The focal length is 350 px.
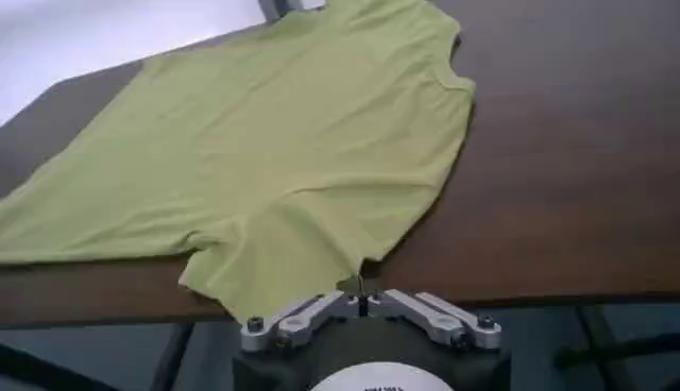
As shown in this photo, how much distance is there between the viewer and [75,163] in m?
0.471

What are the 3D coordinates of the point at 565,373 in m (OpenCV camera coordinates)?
(0.551, 0.426, 0.844)

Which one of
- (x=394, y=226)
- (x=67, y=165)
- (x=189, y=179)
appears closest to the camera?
(x=394, y=226)

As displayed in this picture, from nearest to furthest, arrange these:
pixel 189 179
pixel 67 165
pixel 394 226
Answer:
pixel 394 226 < pixel 189 179 < pixel 67 165

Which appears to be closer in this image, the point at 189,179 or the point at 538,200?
the point at 538,200

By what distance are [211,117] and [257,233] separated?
0.235 metres

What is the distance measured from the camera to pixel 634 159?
0.815 feet

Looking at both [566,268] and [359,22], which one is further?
[359,22]

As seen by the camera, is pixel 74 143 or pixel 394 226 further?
pixel 74 143

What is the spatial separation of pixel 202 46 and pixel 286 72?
30.0 cm

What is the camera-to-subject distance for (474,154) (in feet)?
0.967

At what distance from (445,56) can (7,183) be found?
623 mm

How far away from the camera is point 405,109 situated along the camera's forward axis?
353 millimetres

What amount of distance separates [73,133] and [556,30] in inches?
27.51

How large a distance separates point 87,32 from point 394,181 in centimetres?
97.5

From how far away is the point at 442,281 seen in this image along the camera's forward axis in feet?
0.748

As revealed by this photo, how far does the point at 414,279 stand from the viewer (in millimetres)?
234

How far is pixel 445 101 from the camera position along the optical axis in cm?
34.6

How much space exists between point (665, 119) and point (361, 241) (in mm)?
254

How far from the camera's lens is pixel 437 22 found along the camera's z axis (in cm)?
46.8

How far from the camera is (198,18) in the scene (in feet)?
2.731

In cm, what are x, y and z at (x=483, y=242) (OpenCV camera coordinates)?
(9.7, 2.9, 23.8)

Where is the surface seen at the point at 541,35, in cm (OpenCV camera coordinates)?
(22.4, -18.5, 38.6)
